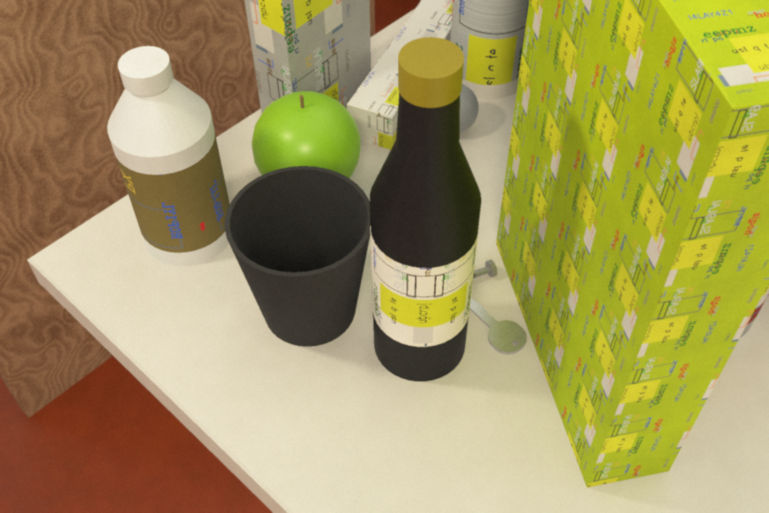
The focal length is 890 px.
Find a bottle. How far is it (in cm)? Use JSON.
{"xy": [424, 221], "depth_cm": 45.3}
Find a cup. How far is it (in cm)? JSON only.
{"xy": [302, 239], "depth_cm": 59.6}
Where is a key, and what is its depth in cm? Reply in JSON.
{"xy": [501, 331], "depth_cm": 58.6}
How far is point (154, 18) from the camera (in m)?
1.068
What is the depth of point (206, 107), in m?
0.568
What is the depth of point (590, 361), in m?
0.476
